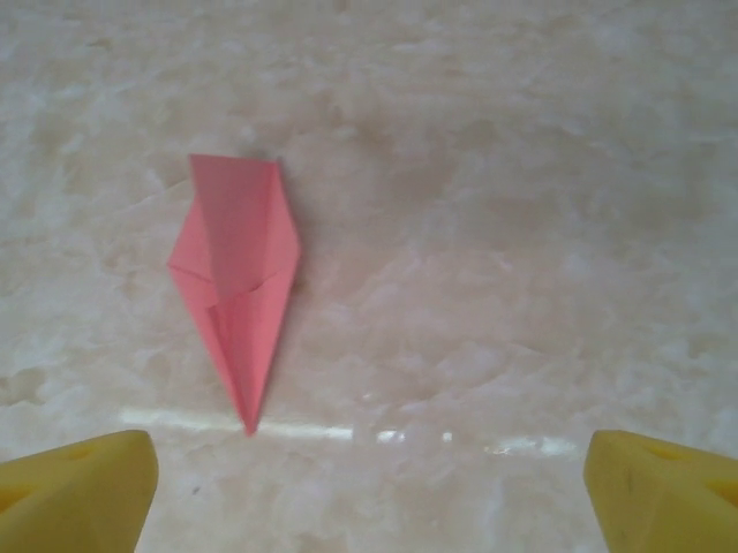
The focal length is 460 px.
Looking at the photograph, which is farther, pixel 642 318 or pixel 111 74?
pixel 111 74

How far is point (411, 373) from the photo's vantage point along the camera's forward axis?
30.3 cm

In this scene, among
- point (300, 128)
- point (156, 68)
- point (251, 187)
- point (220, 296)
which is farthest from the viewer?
point (156, 68)

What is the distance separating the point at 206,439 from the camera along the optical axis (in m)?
0.302

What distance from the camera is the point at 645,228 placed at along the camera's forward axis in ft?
1.038

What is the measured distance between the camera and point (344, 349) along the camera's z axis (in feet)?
1.019

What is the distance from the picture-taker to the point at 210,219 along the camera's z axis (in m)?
0.313

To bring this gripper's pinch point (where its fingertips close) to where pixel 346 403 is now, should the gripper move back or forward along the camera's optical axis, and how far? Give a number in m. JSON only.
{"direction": "forward", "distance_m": 0.208}

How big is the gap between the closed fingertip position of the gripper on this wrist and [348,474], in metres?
0.215

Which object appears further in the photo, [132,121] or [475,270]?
[132,121]

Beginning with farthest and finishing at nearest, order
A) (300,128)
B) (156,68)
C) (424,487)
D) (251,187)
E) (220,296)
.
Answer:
1. (156,68)
2. (300,128)
3. (251,187)
4. (220,296)
5. (424,487)

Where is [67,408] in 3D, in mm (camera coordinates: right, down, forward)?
(-213, 90, 316)

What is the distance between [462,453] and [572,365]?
92 mm

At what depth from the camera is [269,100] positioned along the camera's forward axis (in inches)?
14.54

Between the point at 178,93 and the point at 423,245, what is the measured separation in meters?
0.246

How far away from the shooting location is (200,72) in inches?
15.08

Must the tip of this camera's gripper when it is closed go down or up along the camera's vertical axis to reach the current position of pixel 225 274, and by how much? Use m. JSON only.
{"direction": "up", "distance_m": 0.040}

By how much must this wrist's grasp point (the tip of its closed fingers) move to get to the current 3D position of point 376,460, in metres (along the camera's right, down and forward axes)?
(0.004, 0.079, 0.197)

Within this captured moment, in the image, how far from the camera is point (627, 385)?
290 millimetres

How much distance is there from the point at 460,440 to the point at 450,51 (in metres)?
0.301

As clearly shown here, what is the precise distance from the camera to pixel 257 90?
37.3cm

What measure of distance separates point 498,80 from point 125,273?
1.068ft

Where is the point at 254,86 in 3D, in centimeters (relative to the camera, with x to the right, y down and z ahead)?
(-9.6, -16.2, 37.5)

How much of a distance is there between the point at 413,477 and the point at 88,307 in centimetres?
26.4

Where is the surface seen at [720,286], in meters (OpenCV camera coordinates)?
(0.236, 0.003, 0.302)

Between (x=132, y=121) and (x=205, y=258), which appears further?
(x=132, y=121)

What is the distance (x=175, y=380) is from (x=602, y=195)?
331 mm
